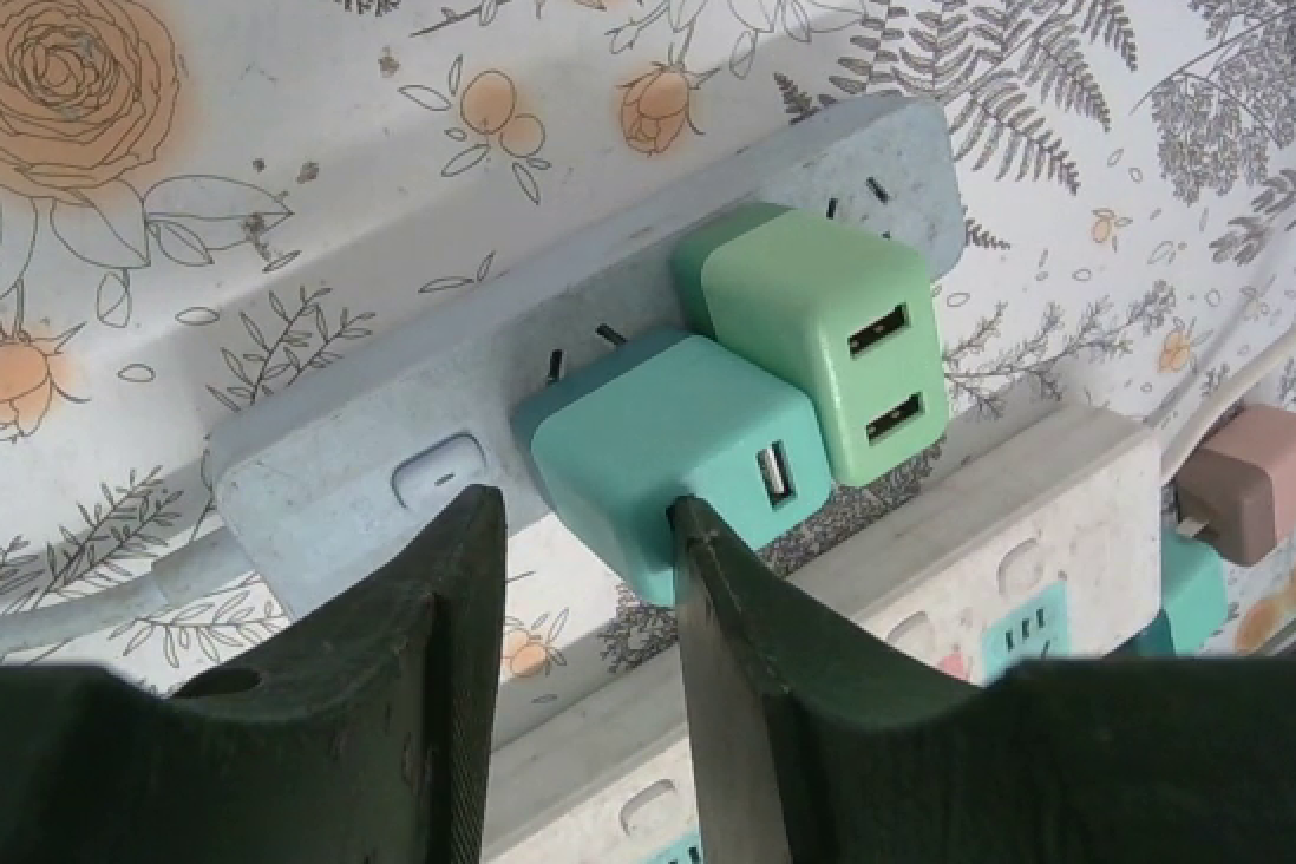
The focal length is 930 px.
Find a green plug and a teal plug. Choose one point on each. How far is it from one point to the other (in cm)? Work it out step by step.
Green plug: pixel (796, 310), depth ≈ 15.0 cm
Teal plug: pixel (648, 440), depth ≈ 15.4 cm
Gap in the image plane ≈ 3.2 cm
Depth gap = 15.4 - 15.0 = 0.4 cm
Straight-line distance = sqrt(gap in the image plane^2 + depth gap^2) = sqrt(3.2^2 + 0.4^2) = 3.2 cm
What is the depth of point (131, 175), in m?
0.165
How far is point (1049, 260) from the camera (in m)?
0.274
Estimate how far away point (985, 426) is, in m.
0.284
